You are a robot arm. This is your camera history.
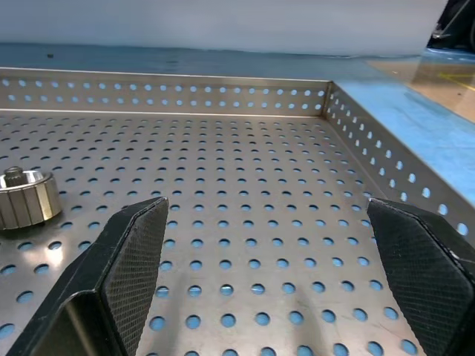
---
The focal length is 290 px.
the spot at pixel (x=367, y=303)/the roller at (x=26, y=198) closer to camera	the spot at pixel (x=367, y=303)
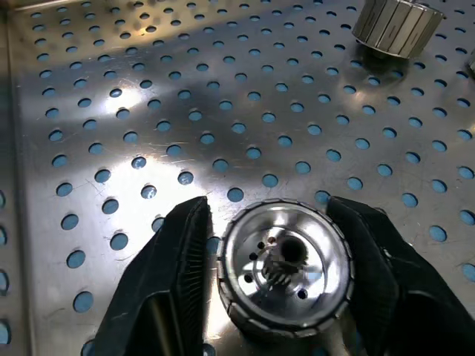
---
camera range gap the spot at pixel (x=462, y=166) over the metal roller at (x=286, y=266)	4.1 cm
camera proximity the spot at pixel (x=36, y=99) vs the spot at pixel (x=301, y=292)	the spot at pixel (x=301, y=292)
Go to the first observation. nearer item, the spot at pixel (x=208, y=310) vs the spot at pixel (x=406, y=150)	the spot at pixel (x=208, y=310)
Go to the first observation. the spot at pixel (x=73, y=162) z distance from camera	22.9 cm
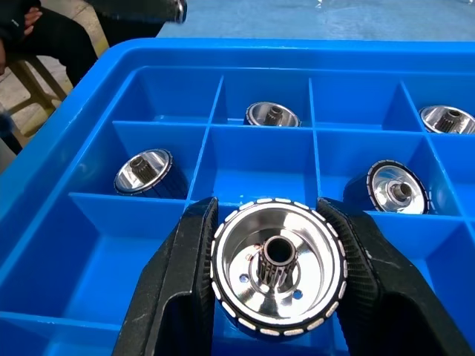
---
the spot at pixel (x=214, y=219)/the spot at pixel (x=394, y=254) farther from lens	the spot at pixel (x=214, y=219)
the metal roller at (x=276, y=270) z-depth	7.3 cm
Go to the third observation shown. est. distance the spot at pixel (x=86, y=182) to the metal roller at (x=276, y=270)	10.7 cm
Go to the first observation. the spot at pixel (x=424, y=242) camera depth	7.0 cm
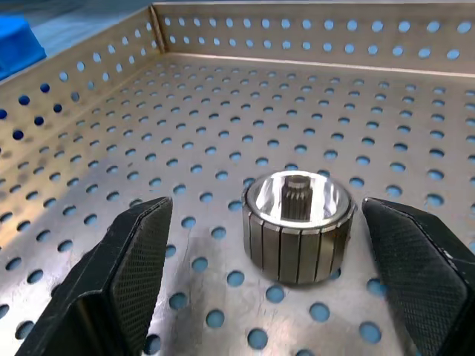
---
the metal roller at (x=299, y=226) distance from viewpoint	8.6 cm
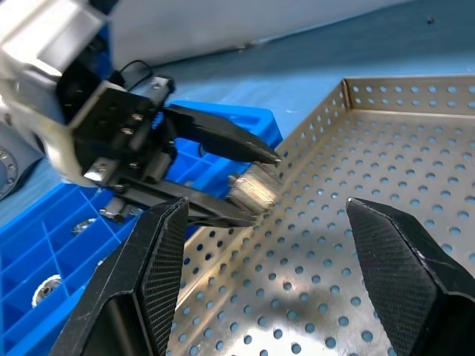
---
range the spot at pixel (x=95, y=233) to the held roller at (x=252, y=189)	21.9 cm
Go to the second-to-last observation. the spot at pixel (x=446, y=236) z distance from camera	6.9 cm
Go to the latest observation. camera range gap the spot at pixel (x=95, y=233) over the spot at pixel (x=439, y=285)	25.4 cm
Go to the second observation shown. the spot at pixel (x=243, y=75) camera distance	15.0 cm
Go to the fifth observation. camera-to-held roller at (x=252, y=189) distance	16.9 cm
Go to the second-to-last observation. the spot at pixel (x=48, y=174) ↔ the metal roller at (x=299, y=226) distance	14.1 cm
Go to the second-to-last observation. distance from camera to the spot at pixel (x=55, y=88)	18.3 cm
